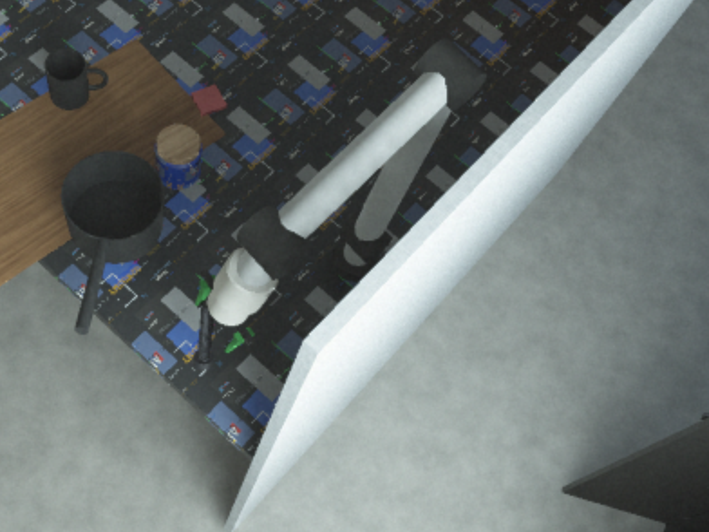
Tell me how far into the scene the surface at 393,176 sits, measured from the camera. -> 1.33 m.
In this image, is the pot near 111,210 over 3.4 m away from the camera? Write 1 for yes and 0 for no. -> 0
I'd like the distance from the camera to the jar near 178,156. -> 1.52 m.
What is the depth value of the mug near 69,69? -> 1.63 m.
